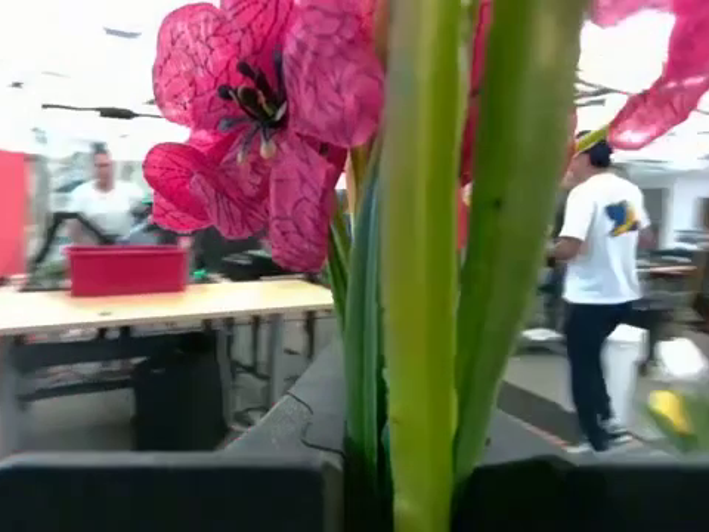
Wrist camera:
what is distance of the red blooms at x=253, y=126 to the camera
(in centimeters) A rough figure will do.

~9 cm

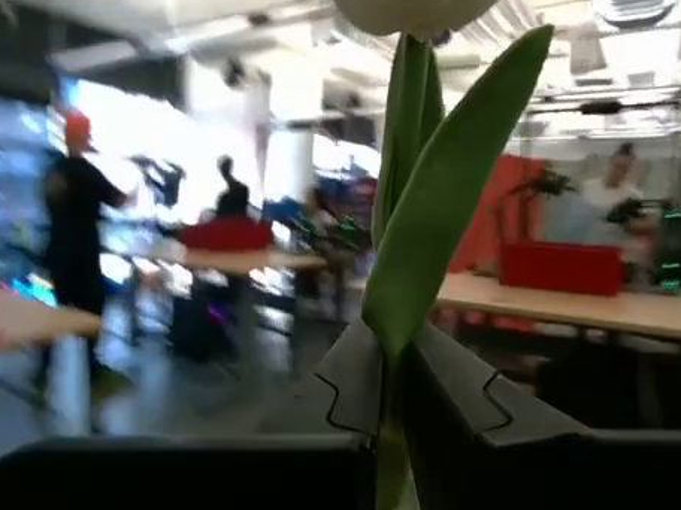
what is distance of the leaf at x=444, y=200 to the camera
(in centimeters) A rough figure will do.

~9 cm

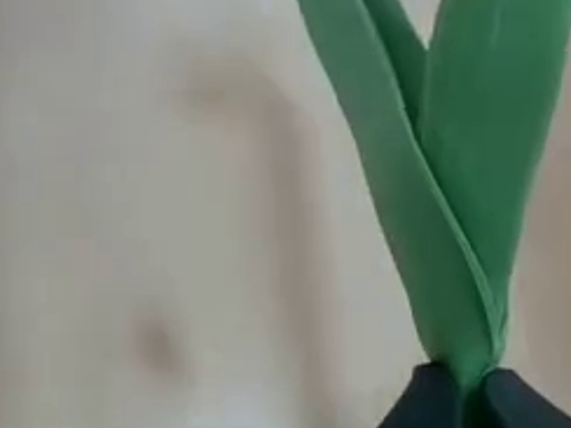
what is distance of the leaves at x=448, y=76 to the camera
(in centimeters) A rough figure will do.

~11 cm

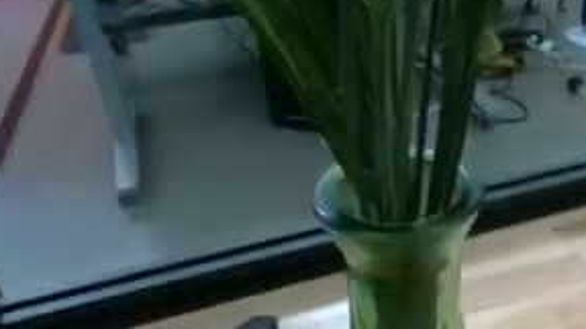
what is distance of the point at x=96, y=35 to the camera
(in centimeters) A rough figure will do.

~220 cm

